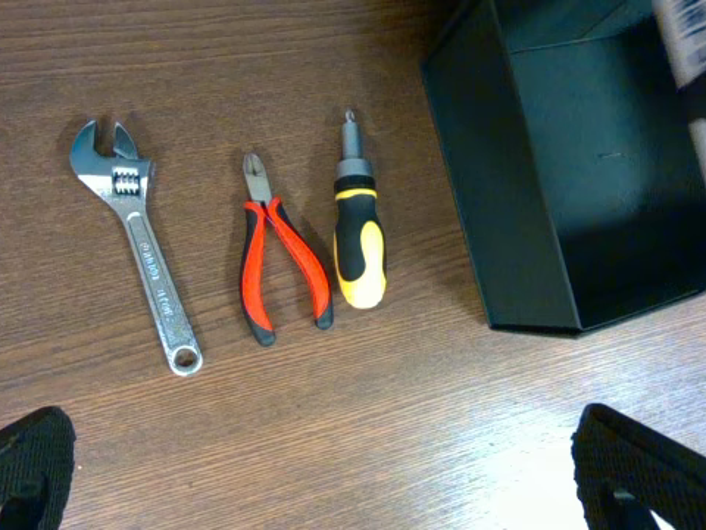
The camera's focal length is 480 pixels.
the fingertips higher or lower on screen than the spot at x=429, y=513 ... higher
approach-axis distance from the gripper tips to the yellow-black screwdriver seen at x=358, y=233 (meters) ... 0.18
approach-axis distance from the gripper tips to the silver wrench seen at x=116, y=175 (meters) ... 0.18
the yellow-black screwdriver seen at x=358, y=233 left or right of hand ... right
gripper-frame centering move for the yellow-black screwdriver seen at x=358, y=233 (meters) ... 0.01 right / 0.03 down
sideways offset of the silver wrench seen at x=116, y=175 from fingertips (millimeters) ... 119 left
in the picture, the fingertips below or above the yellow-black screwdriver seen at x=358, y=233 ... below
